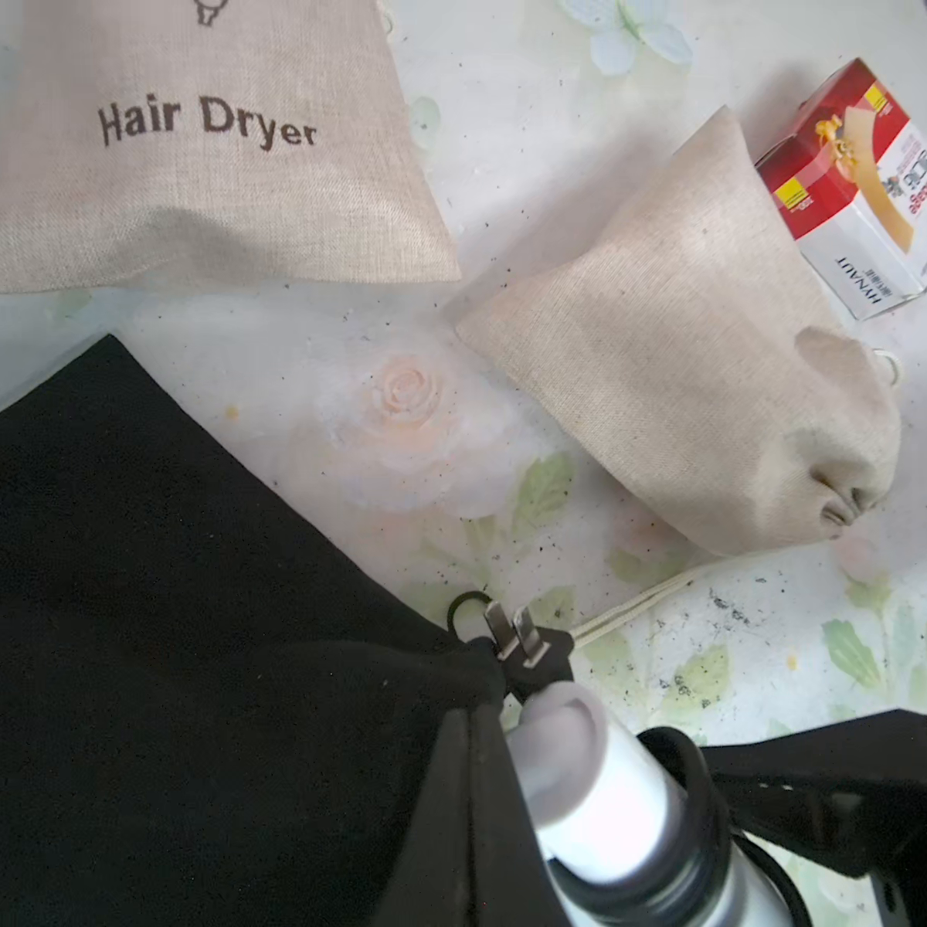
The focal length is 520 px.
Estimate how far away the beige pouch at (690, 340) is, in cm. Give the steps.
Actual size ≈ 18.6 cm
Opposite edges: (603, 233), (842, 525)
Size in pixels = √((842 - 603)² + (525 - 233)²) = 377 px
Depth = focal length · actual size / size in pixels = 520 · 18.6 / 377 = 25.7 cm
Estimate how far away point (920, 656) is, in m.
0.344
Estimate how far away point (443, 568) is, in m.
0.269
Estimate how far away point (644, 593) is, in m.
0.295
